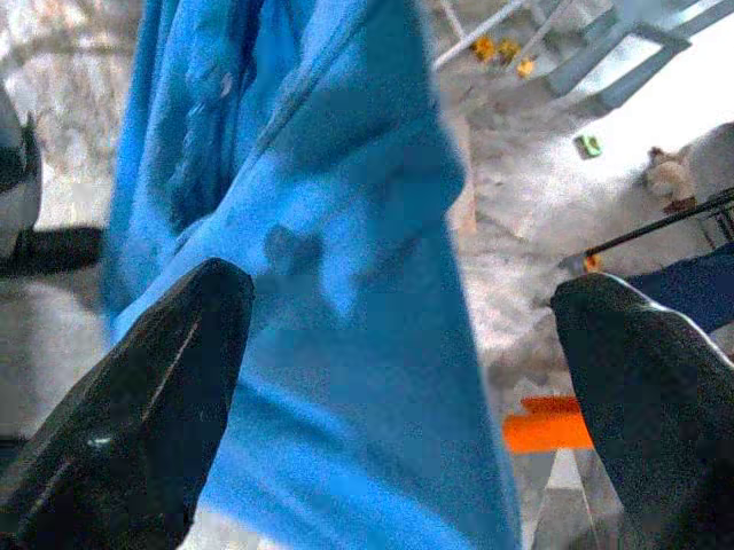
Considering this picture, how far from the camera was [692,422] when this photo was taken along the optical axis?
0.061m

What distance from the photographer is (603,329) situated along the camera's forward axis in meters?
0.083

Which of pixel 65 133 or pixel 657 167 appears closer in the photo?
pixel 65 133

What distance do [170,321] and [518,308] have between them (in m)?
1.022

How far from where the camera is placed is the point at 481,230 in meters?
1.045

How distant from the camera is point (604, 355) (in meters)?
0.082

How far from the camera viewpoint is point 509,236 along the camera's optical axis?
1.075 metres

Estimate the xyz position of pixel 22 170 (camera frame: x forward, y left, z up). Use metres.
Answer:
(0.436, 0.325, 0.095)

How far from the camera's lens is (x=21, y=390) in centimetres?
64.6

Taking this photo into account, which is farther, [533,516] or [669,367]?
[533,516]

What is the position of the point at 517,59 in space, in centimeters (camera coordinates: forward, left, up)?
(125.3, -41.0, 57.4)

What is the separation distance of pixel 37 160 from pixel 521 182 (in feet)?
3.246

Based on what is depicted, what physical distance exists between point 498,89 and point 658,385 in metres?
1.291

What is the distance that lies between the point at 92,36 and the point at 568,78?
112.3 centimetres

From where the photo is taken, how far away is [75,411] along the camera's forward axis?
60 mm

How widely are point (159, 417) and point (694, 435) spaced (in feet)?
0.231

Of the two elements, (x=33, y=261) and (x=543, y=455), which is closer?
(x=33, y=261)

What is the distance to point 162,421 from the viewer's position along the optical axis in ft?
0.205

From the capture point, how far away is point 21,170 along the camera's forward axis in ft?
1.425

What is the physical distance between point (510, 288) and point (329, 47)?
0.979 metres

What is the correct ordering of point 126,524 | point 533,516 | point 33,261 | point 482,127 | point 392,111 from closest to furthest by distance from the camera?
point 126,524 → point 392,111 → point 33,261 → point 533,516 → point 482,127

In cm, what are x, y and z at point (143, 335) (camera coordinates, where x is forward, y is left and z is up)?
(7.0, 3.4, -1.0)

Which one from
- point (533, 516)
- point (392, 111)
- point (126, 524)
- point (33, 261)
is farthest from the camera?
point (533, 516)
